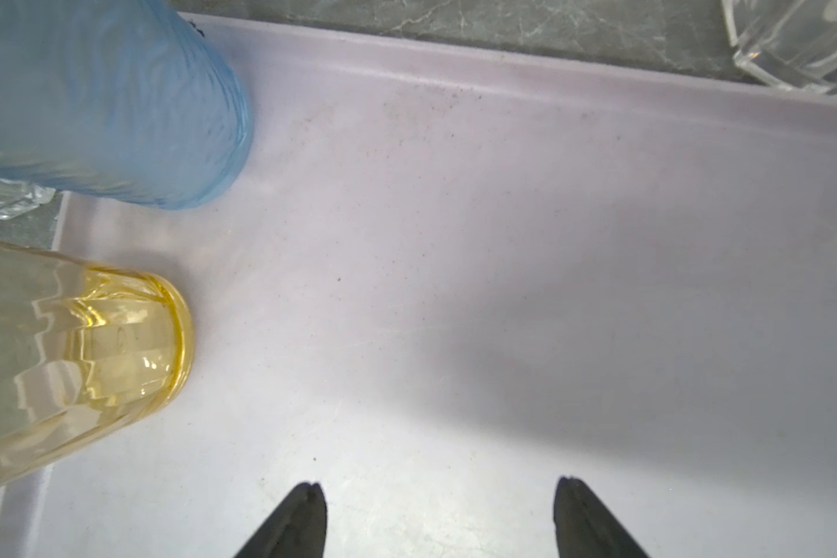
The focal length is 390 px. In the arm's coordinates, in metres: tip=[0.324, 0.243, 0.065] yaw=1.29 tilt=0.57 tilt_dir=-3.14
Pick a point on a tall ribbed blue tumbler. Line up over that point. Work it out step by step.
Tall ribbed blue tumbler: pixel (56, 83)
Going straight down, the gripper lands at: (466, 434)
Offset right in the image ≈ -0.091 m
Offset up in the image ≈ 0.095 m
Image right, in the arm's axes = (cos(yaw), sin(yaw)) = (cos(1.29), sin(1.29)) = (0.277, 0.961)
Image up, in the arm's axes = (-sin(yaw), cos(yaw)) = (-0.961, 0.277)
Move = offset right · image right + offset up · image up = -0.091 · (0.277, 0.961) + 0.095 · (-0.961, 0.277) = (-0.117, -0.061) m
Target = tip + move = (0.324, 0.243) + (-0.117, -0.061) = (0.207, 0.182) m
Distance to move = √((-0.117)² + (-0.061)²) = 0.132 m
Lined up before the move (within 0.02 m)? 0.132 ≥ 0.02, so no
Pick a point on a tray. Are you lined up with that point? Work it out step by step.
Tray: pixel (522, 270)
Going straight down, the gripper lands at: (466, 434)
Offset right in the image ≈ 0.022 m
Offset up in the image ≈ 0.058 m
Image right, in the arm's axes = (cos(yaw), sin(yaw)) = (cos(1.29), sin(1.29)) = (0.277, 0.961)
Image up, in the arm's axes = (-sin(yaw), cos(yaw)) = (-0.961, 0.277)
Move = offset right · image right + offset up · image up = 0.022 · (0.277, 0.961) + 0.058 · (-0.961, 0.277) = (-0.050, 0.037) m
Target = tip + move = (0.324, 0.243) + (-0.050, 0.037) = (0.274, 0.280) m
Distance to move = √((-0.050)² + 0.037²) = 0.062 m
Lined up (within 0.02 m)? 0.062 ≥ 0.02, so no
